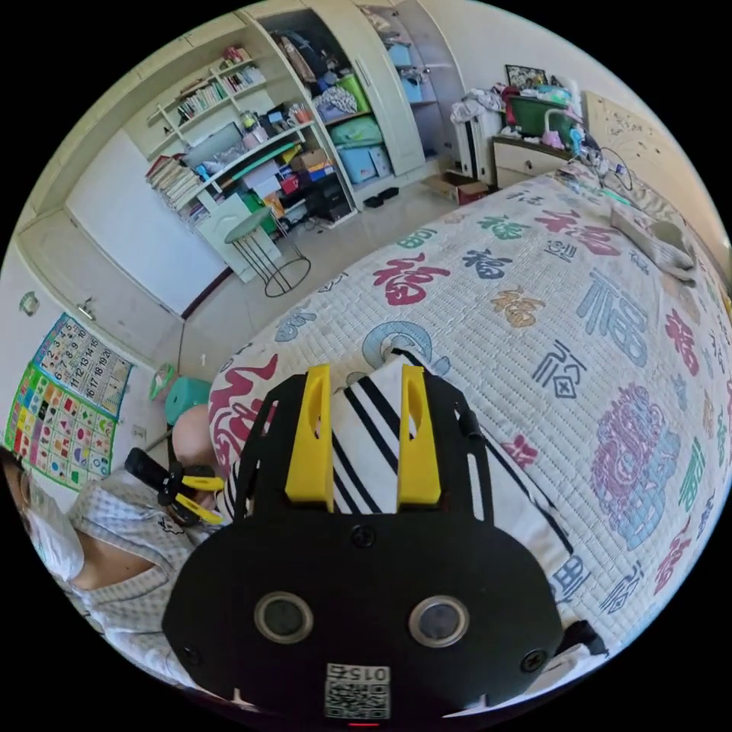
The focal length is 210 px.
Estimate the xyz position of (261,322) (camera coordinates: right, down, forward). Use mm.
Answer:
(-633, -294, 1191)

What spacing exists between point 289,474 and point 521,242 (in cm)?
44.8

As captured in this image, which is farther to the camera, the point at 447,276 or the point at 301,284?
the point at 301,284

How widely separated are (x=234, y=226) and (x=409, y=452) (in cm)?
180.1

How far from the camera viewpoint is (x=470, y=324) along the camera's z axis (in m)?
0.240

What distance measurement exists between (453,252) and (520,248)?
12.0 centimetres

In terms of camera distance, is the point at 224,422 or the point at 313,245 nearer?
the point at 224,422

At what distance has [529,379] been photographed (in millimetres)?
185

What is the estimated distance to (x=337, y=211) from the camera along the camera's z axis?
4.599ft

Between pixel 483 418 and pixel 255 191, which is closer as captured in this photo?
pixel 483 418

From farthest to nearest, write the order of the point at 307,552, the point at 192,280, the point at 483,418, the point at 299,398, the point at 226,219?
1. the point at 192,280
2. the point at 226,219
3. the point at 483,418
4. the point at 299,398
5. the point at 307,552

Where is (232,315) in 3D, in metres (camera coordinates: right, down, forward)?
(-0.993, -0.414, 1.396)

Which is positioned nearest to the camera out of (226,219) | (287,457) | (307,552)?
(307,552)

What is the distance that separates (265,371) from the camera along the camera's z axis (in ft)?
0.979

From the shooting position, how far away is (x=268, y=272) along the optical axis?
1.469 metres

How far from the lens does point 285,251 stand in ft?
5.088

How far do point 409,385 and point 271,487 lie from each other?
7.2 centimetres

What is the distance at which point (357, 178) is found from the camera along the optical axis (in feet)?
4.567

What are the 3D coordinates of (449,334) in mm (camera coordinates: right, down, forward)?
(101, -44, 244)

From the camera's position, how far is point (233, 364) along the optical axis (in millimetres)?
328

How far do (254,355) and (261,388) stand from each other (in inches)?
2.67

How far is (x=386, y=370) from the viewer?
0.716 ft

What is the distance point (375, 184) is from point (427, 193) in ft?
1.464
